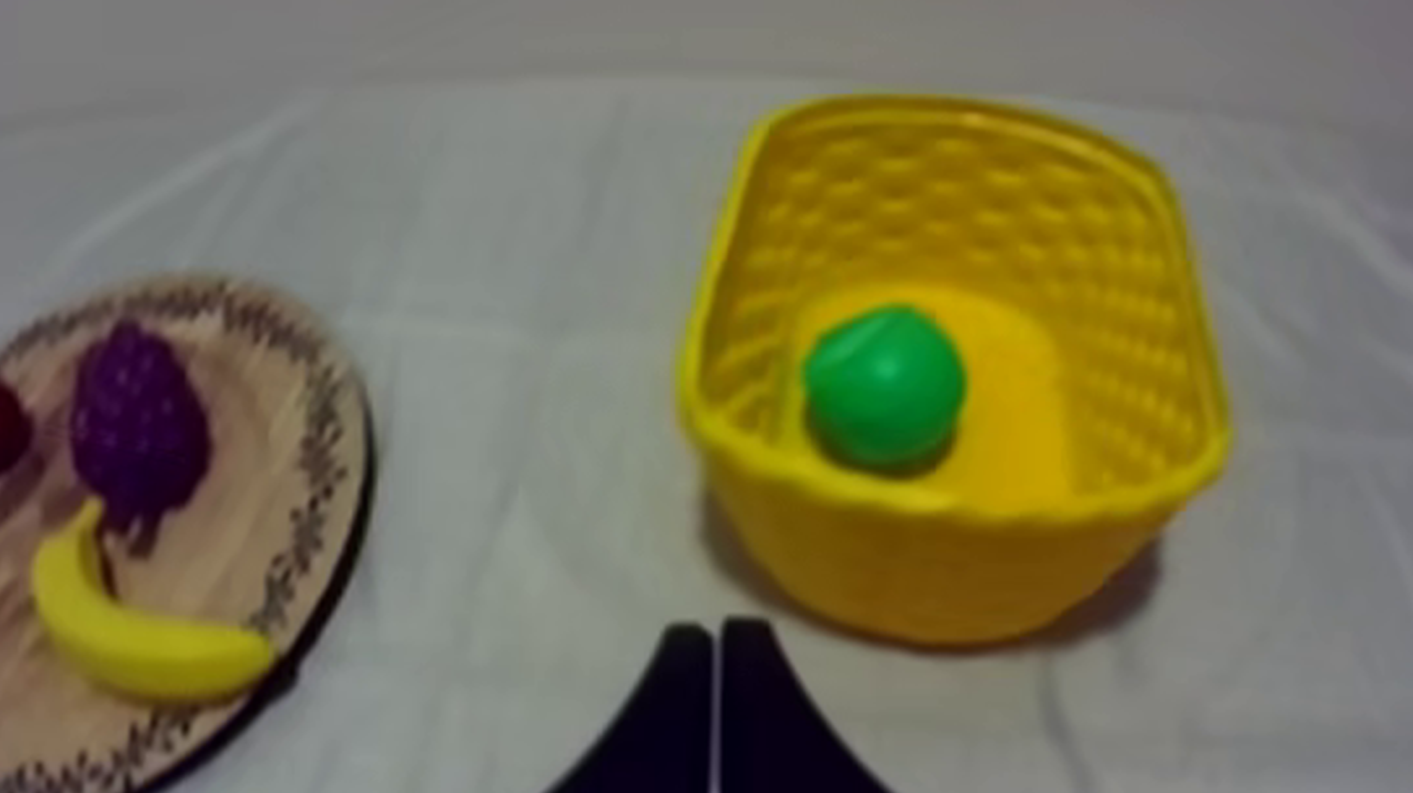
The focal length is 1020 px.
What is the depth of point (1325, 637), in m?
0.36
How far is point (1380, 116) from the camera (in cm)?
58.2
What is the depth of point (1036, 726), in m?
0.34
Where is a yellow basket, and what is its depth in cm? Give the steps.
Location: (973, 559)
Endpoints: (691, 308), (1230, 443)
Span in the image = √((1230 - 691)² + (443 - 308)²) = 556 px
Physical span ≈ 17.9 cm
Distance from the camera = focal length · physical span / span in the image = 1020 · 17.9 / 556 = 32.8 cm
